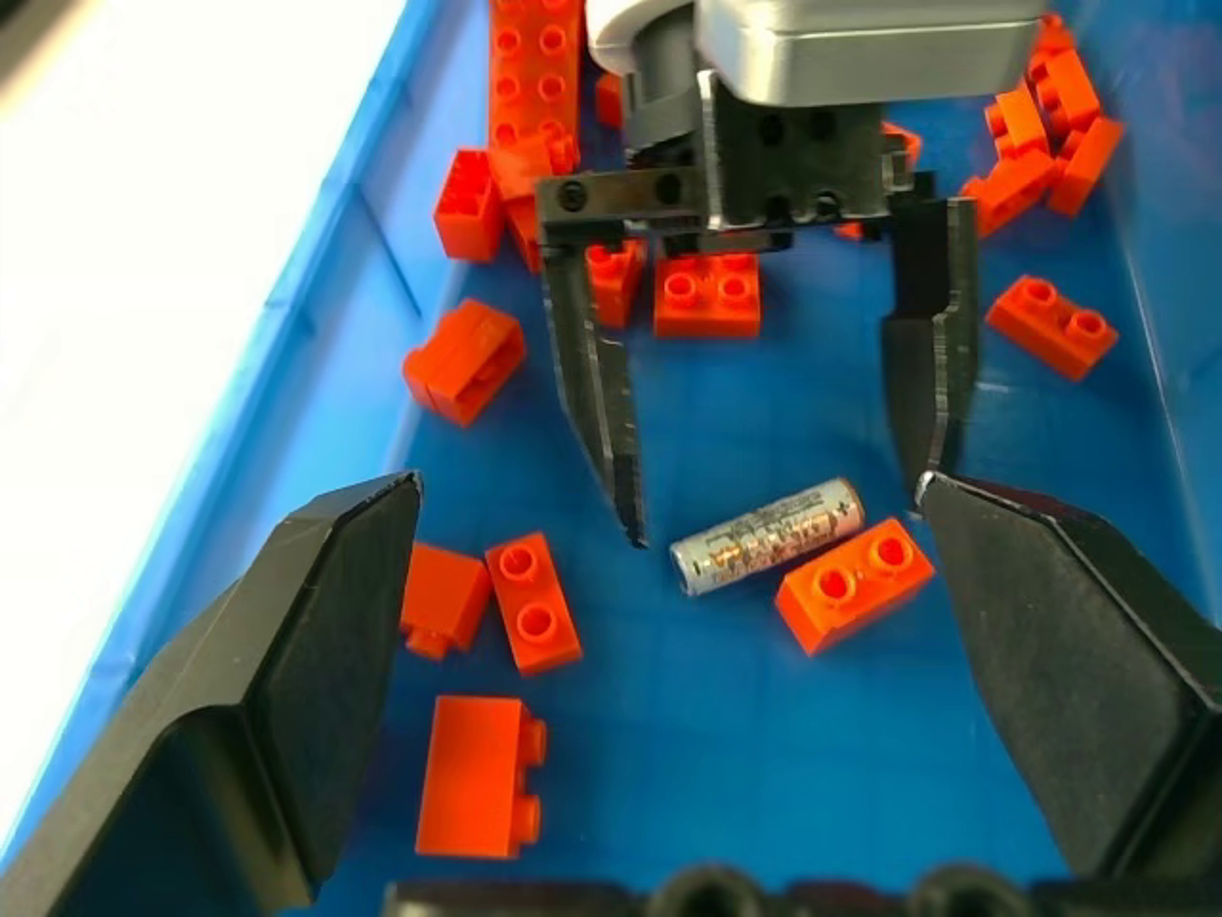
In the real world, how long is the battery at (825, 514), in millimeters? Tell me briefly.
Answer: Judging from the image, the battery at (825, 514) is about 46 millimeters long.
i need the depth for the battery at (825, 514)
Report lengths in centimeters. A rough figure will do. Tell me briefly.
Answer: The camera is separated from the battery at (825, 514) by 18 centimeters.
